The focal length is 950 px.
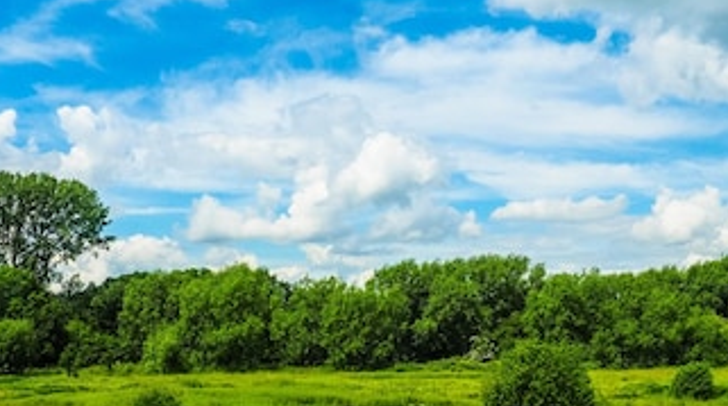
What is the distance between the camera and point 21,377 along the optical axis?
226ft

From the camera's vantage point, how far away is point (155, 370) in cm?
7615

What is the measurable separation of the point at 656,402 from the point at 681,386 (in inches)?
158

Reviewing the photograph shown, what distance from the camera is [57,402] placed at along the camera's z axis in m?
43.5

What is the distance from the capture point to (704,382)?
46655 millimetres

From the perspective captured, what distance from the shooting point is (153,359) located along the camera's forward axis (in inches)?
3038

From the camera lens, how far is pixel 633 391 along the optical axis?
50163 mm

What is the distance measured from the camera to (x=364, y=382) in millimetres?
61050

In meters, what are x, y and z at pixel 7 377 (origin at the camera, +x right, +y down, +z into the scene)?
(-26.29, 12.93, 68.45)

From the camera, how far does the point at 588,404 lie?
36.0 m

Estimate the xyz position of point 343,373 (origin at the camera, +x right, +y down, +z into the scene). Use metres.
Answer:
(-1.77, 14.00, 78.36)

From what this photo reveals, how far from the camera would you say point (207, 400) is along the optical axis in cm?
4448

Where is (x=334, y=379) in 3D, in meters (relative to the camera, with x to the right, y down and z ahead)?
(-2.04, 11.83, 63.63)
